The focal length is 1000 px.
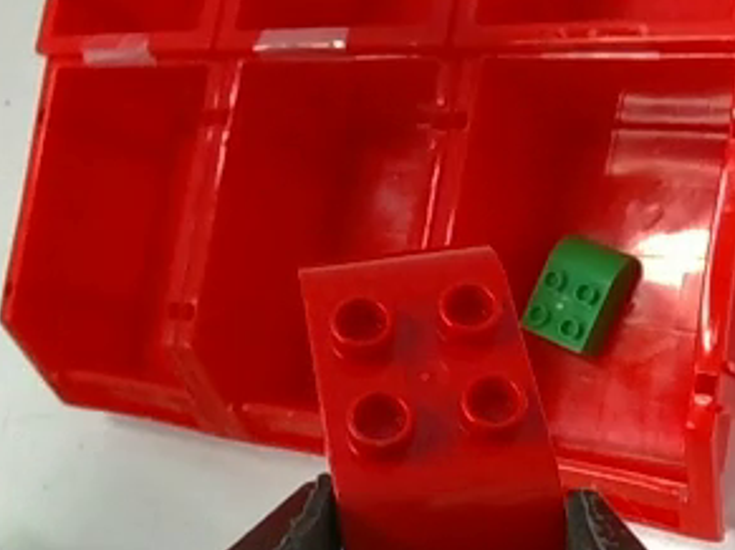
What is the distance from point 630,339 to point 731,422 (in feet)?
0.20

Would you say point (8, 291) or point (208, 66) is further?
point (8, 291)

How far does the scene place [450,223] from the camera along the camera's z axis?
15.07 inches

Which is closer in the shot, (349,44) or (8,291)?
(349,44)

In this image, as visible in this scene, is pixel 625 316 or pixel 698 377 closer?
pixel 698 377

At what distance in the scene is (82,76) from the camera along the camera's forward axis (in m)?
0.53

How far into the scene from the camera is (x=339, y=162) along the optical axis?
0.51 meters

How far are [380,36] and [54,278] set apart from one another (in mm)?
227

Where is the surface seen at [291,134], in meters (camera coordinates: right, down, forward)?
(-0.034, -0.065, 0.483)

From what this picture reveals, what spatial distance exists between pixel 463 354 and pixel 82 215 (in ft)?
1.39

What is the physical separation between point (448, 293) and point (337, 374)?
2.1cm

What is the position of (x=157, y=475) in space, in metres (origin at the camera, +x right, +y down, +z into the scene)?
(-0.114, 0.110, 0.548)

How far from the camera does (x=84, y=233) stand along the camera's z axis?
54.4 cm

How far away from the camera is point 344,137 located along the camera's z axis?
0.51 metres

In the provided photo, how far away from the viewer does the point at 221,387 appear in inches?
18.12

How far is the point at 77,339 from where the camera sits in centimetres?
54.4

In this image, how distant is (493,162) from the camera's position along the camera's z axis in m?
0.40

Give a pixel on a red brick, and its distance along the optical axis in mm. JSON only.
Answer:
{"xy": [430, 430], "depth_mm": 145}
